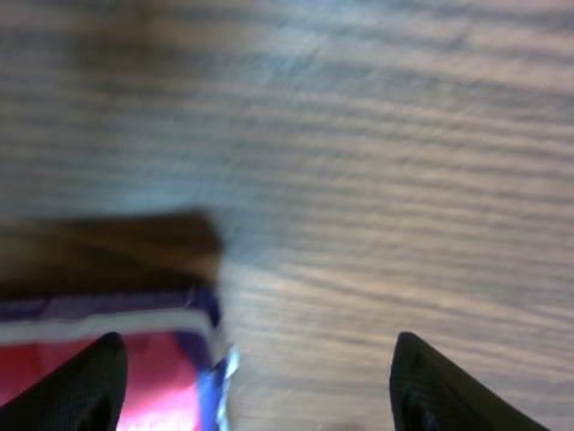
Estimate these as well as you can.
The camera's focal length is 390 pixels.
**Could you estimate how far the spot at pixel x=537, y=261 is from the camera?**
about 19.4 centimetres

**Could you estimate how far the spot at pixel x=41, y=374 is from the camera?**
about 12.0 centimetres

**Could you estimate how far the spot at pixel x=244, y=275 is from the camera?**
about 16.7 centimetres

**Could you estimate how far the spot at pixel x=293, y=387 is from the camera?**
about 21.4 centimetres

**Could you estimate how far the spot at pixel x=480, y=248 is from the camera?**
about 18.3 centimetres

**Could you estimate how far the spot at pixel x=250, y=172 is from the camera?**
about 14.2 centimetres

